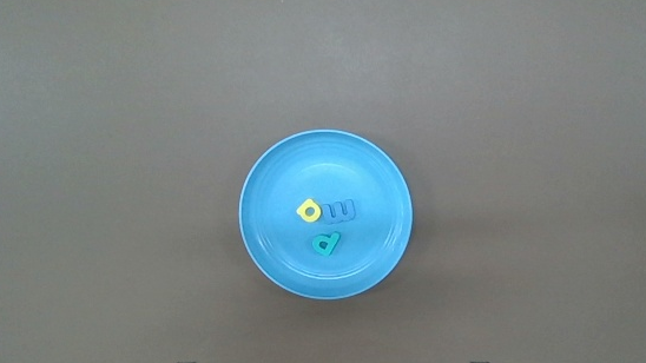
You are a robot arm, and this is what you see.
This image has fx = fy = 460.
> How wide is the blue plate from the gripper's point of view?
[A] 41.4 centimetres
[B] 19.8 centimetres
B
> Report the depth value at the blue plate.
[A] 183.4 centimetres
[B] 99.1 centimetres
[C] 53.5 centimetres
C
